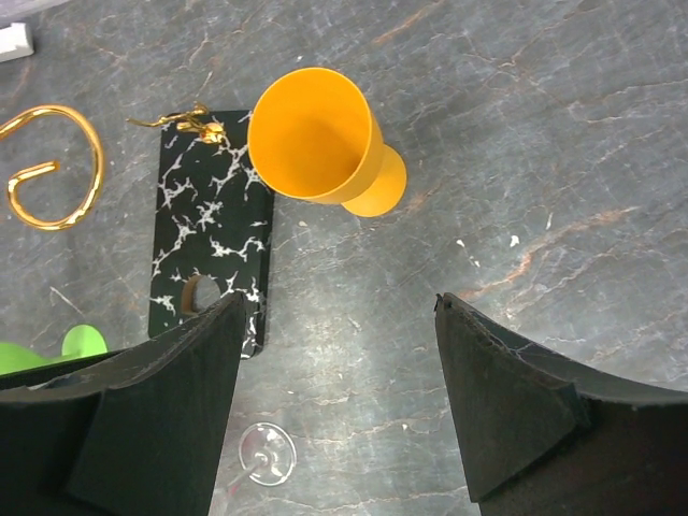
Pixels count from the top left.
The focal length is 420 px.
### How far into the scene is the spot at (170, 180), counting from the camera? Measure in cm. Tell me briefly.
Looks like 46.9 centimetres.

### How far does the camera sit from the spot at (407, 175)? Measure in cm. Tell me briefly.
About 40.9 centimetres.

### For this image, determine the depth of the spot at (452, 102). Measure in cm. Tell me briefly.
The depth is 39.7 centimetres.

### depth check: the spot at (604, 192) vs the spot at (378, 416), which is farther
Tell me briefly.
Farther: the spot at (378, 416)

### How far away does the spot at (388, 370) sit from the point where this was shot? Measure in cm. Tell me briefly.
41.4 centimetres.

